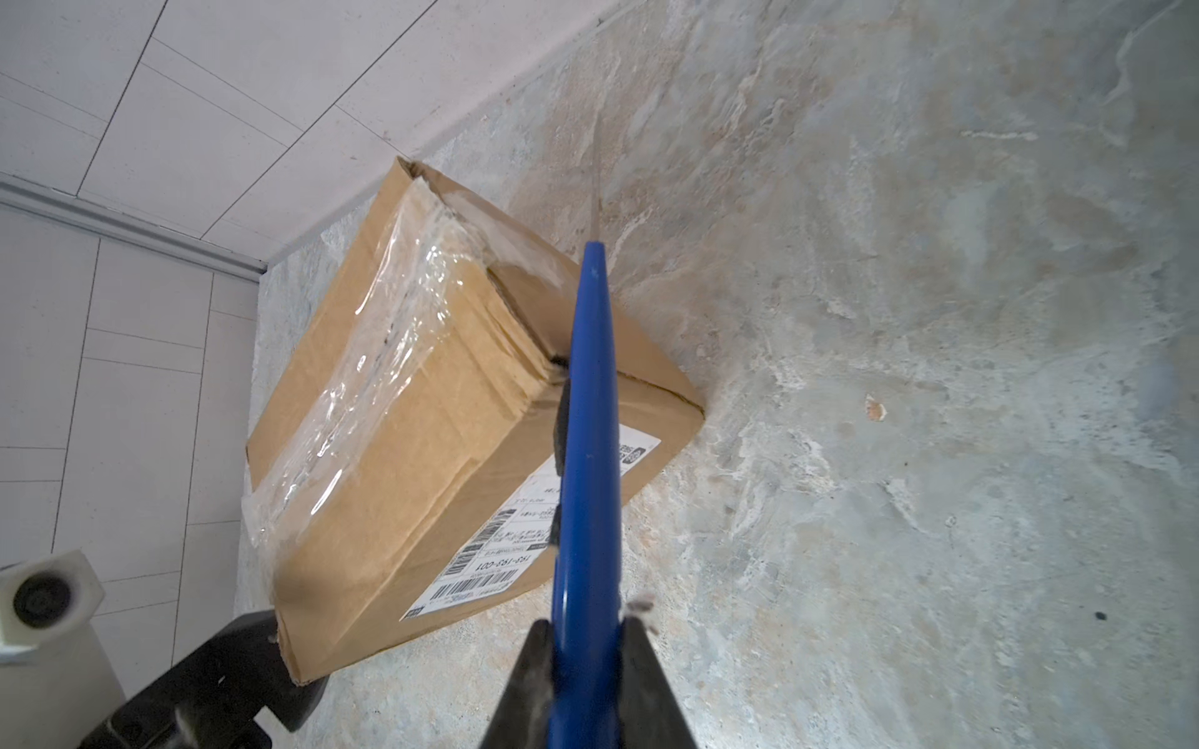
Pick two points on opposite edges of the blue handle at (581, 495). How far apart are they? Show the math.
True size ≈ 1.3 cm
Opposite edges: (561, 495), (619, 496)
Apparent size = sqrt((619 - 561)^2 + (496 - 495)^2) = 58 px
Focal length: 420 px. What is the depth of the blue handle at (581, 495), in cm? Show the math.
Distance = focal length * true size / apparent size = 420 * 1.3 / 58 = 9.4 cm
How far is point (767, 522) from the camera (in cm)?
22.9
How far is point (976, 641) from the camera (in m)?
0.179
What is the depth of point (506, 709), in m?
0.063
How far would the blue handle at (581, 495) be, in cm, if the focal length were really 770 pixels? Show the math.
Distance = focal length * true size / apparent size = 770 * 1.3 / 58 = 17.3 cm
